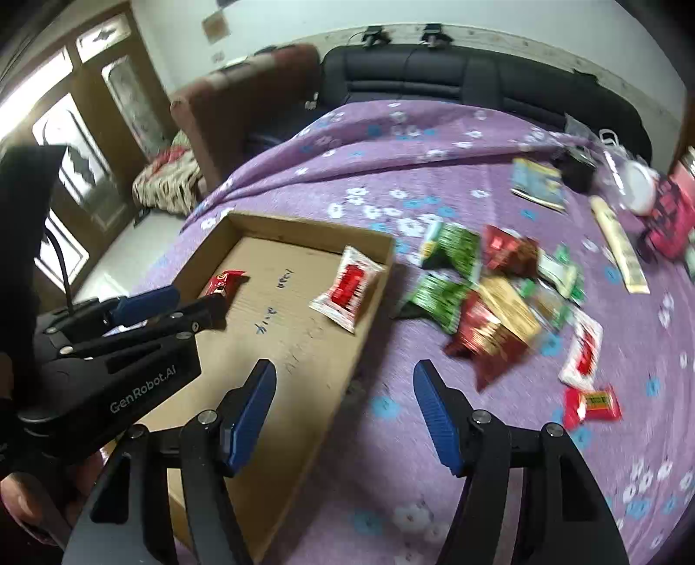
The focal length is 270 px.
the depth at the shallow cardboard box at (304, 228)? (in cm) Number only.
25.4

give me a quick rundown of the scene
A table with a floral cloth holds an open cardboard box with a couple of wrapped snacks in it, and a pile of assorted snack packets sits to the right. Gripper hardware with blue-padded fingers reaches in from the bottom and left. Behind the table there's a sofa, an armchair and a door with glass panels.

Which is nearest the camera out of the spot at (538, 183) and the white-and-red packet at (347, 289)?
white-and-red packet

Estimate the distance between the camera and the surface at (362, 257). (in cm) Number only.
23.2

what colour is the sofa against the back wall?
Black

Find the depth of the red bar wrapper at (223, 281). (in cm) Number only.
24.4

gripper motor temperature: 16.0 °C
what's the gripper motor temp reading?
16.0 °C

